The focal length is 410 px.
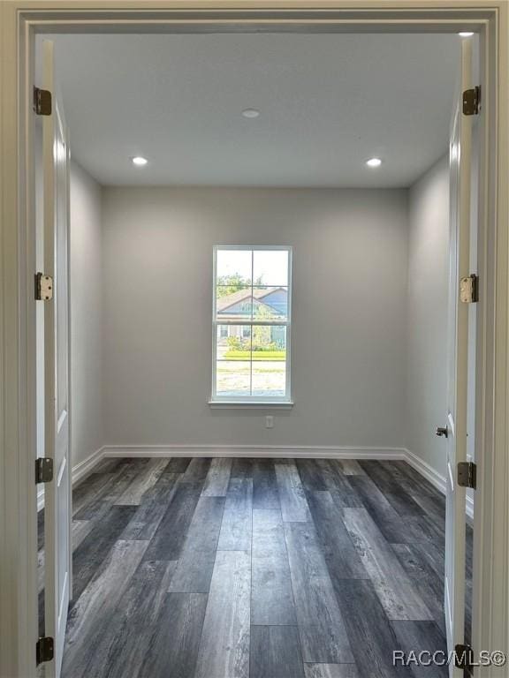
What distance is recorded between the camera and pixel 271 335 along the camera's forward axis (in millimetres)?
4508

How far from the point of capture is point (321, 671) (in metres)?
1.62

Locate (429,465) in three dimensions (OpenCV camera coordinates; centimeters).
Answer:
(163, 118, 386)

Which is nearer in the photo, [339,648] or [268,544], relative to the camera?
[339,648]

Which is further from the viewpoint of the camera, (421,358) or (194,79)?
(421,358)

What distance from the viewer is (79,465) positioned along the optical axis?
385cm

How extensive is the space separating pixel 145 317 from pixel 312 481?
7.85ft

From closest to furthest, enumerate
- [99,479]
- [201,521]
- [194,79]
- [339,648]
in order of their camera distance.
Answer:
[339,648], [194,79], [201,521], [99,479]

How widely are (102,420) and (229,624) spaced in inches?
118

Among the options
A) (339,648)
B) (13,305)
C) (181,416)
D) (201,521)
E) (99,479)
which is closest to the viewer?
(13,305)

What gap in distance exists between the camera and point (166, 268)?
4441 mm

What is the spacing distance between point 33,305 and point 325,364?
3563 millimetres

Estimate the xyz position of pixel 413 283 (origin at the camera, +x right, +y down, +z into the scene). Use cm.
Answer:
(164, -57, 427)

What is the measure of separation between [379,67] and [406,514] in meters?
2.97

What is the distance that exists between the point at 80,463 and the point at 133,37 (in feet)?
11.1

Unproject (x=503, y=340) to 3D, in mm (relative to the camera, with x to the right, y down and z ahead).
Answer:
(665, 4, 1104)

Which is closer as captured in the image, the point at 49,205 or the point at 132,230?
the point at 49,205

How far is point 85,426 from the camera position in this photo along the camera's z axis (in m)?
4.01

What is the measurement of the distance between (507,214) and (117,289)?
13.1ft

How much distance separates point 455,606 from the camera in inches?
52.9

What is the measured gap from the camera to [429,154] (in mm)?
3498

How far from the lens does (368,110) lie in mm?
2754

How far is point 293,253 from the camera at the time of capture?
14.6ft
